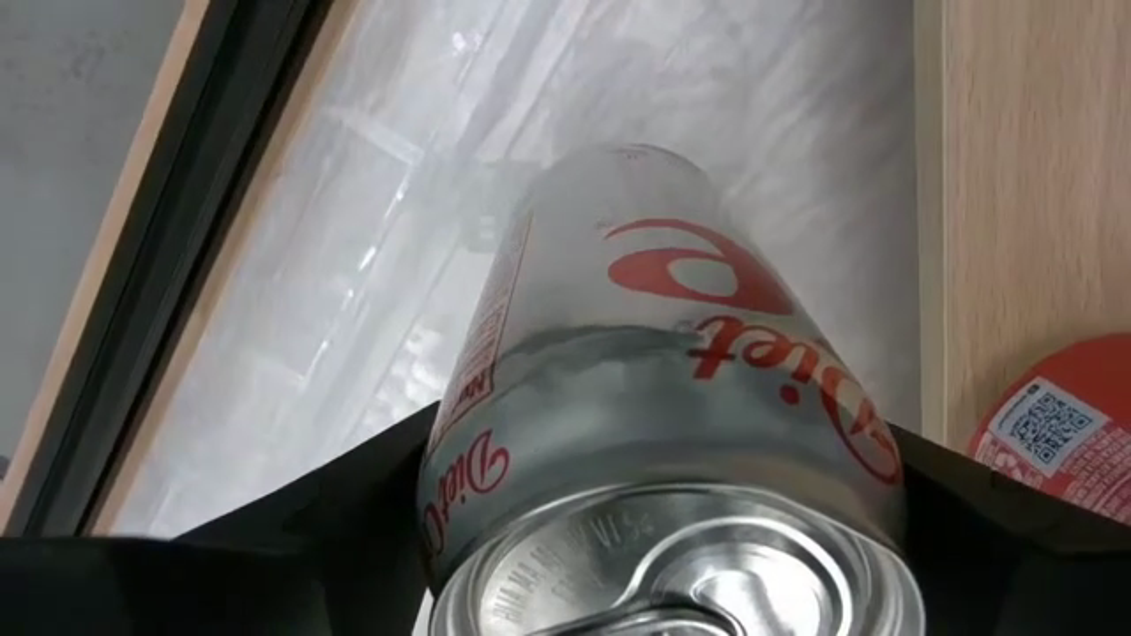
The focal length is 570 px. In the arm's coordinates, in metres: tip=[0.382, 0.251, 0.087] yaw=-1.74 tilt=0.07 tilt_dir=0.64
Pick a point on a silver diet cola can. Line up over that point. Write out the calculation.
Silver diet cola can: pixel (672, 336)
Going straight down, the gripper lands at: (623, 423)
Error right in the image ≈ 0.005 m
Error up in the image ≈ 0.028 m
Image right, in the arm's axes = (cos(yaw), sin(yaw)) = (cos(-1.74), sin(-1.74)) = (-0.168, -0.986)
Image up, in the arm's axes = (-sin(yaw), cos(yaw)) = (0.986, -0.168)
Move = error right × image right + error up × image up = 0.005 × (-0.168, -0.986) + 0.028 × (0.986, -0.168) = (0.027, -0.010) m
Goal = tip + move = (0.382, 0.251) + (0.027, -0.010) = (0.409, 0.241) m
Distance to move = √(0.027² + (-0.010)²) = 0.029 m
Lined up before moving (within 0.02 m)? 0.029 ≥ 0.02, so no
